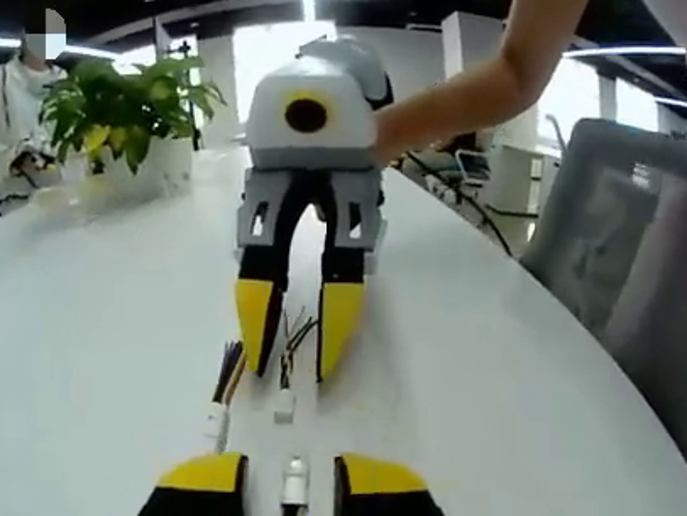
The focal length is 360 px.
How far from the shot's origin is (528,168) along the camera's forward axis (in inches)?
134.14

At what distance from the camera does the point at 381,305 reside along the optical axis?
0.259 meters

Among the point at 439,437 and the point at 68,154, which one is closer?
the point at 439,437

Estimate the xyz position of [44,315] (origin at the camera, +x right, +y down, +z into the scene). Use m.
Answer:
(-0.260, 0.045, 0.228)

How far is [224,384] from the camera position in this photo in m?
0.168

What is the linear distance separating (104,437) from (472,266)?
32.2cm

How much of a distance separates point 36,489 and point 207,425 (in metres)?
0.096

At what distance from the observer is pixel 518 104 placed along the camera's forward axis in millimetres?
352

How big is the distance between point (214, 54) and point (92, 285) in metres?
5.984

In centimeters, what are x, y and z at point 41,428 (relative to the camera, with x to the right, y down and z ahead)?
(-15.9, 8.9, 12.1)

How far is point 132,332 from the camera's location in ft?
0.706

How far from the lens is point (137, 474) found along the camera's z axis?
11.3 cm

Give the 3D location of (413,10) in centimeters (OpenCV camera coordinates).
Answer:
(121.6, -384.0, 448.8)

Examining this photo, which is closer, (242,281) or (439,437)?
(439,437)

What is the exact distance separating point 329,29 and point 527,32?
573.0cm

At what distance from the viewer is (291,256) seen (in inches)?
13.46

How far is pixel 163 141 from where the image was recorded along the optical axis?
0.586m

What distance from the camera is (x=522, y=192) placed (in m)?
3.491

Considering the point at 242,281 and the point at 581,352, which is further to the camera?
the point at 581,352

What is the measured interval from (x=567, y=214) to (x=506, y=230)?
10.220 ft

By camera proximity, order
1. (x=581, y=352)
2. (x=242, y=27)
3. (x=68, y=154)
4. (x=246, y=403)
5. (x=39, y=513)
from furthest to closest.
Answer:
(x=242, y=27)
(x=68, y=154)
(x=581, y=352)
(x=246, y=403)
(x=39, y=513)

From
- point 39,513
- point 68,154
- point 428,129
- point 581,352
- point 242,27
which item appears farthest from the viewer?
point 242,27

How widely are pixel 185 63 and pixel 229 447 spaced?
0.688 meters
